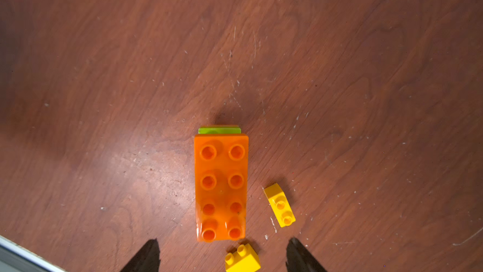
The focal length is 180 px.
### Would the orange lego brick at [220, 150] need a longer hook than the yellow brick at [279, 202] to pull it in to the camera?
No.

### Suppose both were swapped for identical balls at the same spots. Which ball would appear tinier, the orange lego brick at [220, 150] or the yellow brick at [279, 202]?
The yellow brick.

